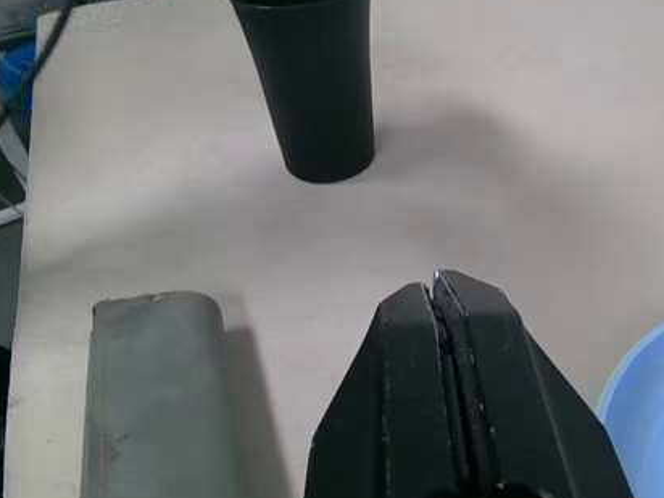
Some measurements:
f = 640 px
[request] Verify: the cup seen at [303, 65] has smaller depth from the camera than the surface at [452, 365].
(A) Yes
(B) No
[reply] (B)
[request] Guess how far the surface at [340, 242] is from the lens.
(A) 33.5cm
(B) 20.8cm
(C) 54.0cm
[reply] (A)
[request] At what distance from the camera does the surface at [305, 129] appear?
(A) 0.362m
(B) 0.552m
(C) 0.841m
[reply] (A)
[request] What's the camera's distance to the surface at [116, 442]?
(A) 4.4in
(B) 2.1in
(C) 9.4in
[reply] (C)
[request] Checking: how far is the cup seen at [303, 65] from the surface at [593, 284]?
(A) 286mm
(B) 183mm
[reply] (B)
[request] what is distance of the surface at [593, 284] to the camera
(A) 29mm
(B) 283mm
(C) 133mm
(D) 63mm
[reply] (B)
